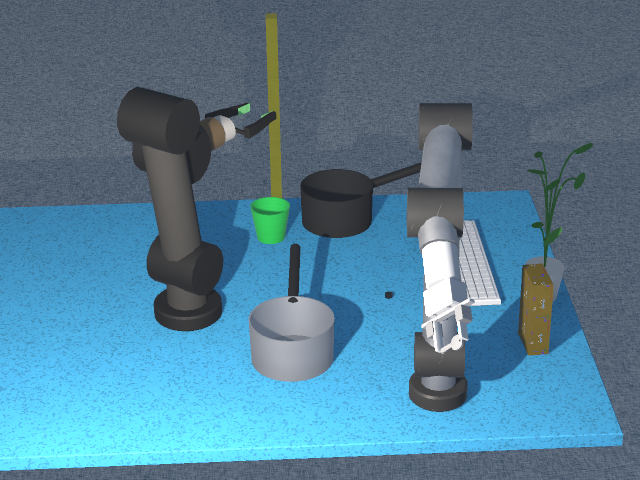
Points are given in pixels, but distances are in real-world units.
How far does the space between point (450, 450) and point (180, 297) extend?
674 mm

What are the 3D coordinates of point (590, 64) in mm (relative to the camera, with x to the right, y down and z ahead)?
(1185, -769, 6310)

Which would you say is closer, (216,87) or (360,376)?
(360,376)

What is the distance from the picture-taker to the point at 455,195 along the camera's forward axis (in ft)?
7.889

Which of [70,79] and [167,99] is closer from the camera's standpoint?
[167,99]

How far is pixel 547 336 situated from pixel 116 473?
1.458m

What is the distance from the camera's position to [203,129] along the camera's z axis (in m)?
2.929

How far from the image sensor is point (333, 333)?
9.371 ft

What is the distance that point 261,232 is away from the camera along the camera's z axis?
10.821ft

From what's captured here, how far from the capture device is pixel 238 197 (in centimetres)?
524.3

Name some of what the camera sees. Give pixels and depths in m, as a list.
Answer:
- cup (270,219): 3.267 m

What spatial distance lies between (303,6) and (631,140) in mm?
2028

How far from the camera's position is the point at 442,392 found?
8.958 ft

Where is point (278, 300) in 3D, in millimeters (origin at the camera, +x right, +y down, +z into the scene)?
(-84, 123, 2924)

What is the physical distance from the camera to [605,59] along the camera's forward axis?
6358 millimetres

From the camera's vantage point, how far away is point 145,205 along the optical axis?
348.7 centimetres

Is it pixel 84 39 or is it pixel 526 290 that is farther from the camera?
pixel 84 39

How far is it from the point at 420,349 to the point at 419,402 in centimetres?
11.2
